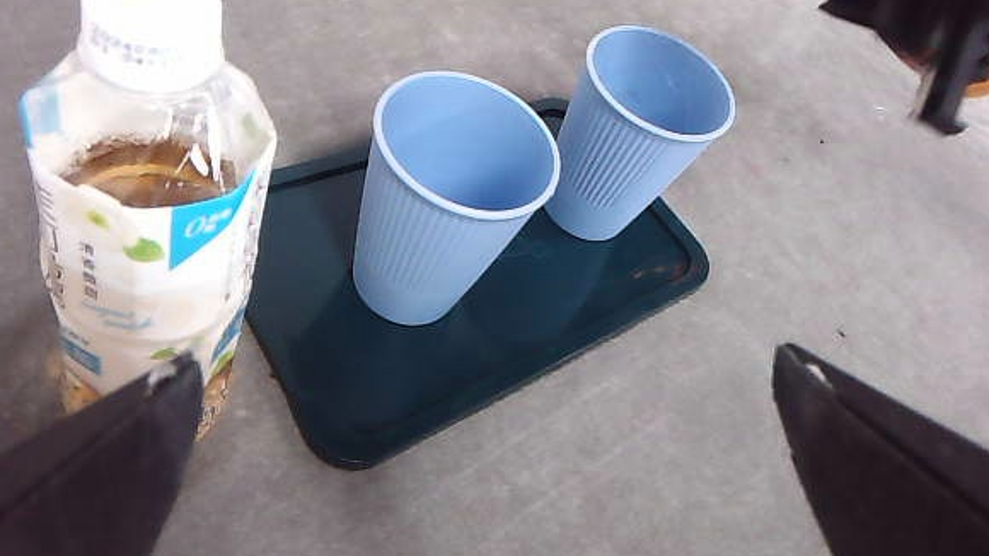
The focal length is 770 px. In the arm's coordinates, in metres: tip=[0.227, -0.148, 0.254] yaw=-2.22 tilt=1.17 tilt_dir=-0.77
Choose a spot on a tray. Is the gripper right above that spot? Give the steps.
Tray: pixel (372, 384)
Spot straight below the gripper: below the image
Error right in the image ~ 0.003 m
Error up in the image ~ 0.128 m
Image right, in the arm's axes = (cos(yaw), sin(yaw)) = (cos(-2.22), sin(-2.22)) = (-0.605, -0.797)
Image up, in the arm's axes = (-sin(yaw), cos(yaw)) = (0.797, -0.605)
Move = error right * image right + error up * image up = 0.003 * (-0.605, -0.797) + 0.128 * (0.797, -0.605) = (0.100, -0.080) m
Goal = tip + move = (0.227, -0.148) + (0.100, -0.080) = (0.327, -0.228) m
Distance to move = sqrt(0.100**2 + (-0.080)**2) = 0.128 m
Lined up (within 0.02 m)? 0.128 >= 0.02, so no
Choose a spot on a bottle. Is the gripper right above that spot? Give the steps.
Bottle: pixel (149, 137)
Spot straight below the gripper: below the image
Error right in the image ~ -0.076 m
Error up in the image ~ 0.078 m
Image right, in the arm's axes = (cos(yaw), sin(yaw)) = (cos(-2.22), sin(-2.22)) = (-0.605, -0.797)
Image up, in the arm's axes = (-sin(yaw), cos(yaw)) = (0.797, -0.605)
Move = error right * image right + error up * image up = -0.076 * (-0.605, -0.797) + 0.078 * (0.797, -0.605) = (0.108, 0.013) m
Goal = tip + move = (0.227, -0.148) + (0.108, 0.013) = (0.335, -0.135) m
Distance to move = sqrt(0.108**2 + 0.013**2) = 0.109 m
Lined up (within 0.02 m)? 0.109 >= 0.02, so no
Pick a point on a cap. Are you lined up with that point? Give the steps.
Cap: pixel (149, 9)
Spot straight below the gripper: below the image
Error right in the image ~ -0.078 m
Error up in the image ~ 0.086 m
Image right, in the arm's axes = (cos(yaw), sin(yaw)) = (cos(-2.22), sin(-2.22)) = (-0.605, -0.797)
Image up, in the arm's axes = (-sin(yaw), cos(yaw)) = (0.797, -0.605)
Move = error right * image right + error up * image up = -0.078 * (-0.605, -0.797) + 0.086 * (0.797, -0.605) = (0.116, 0.010) m
Goal = tip + move = (0.227, -0.148) + (0.116, 0.010) = (0.343, -0.138) m
Distance to move = sqrt(0.116**2 + 0.010**2) = 0.116 m
Lined up (within 0.02 m)? 0.116 >= 0.02, so no
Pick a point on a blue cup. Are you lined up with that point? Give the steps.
Blue cup: pixel (464, 162)
Spot straight below the gripper: below the image
Error right in the image ~ 0.029 m
Error up in the image ~ 0.215 m
Image right, in the arm's axes = (cos(yaw), sin(yaw)) = (cos(-2.22), sin(-2.22)) = (-0.605, -0.797)
Image up, in the arm's axes = (-sin(yaw), cos(yaw)) = (0.797, -0.605)
Move = error right * image right + error up * image up = 0.029 * (-0.605, -0.797) + 0.215 * (0.797, -0.605) = (0.154, -0.153) m
Goal = tip + move = (0.227, -0.148) + (0.154, -0.153) = (0.381, -0.301) m
Distance to move = sqrt(0.154**2 + (-0.153)**2) = 0.217 m
Lined up (within 0.02 m)? 0.217 >= 0.02, so no
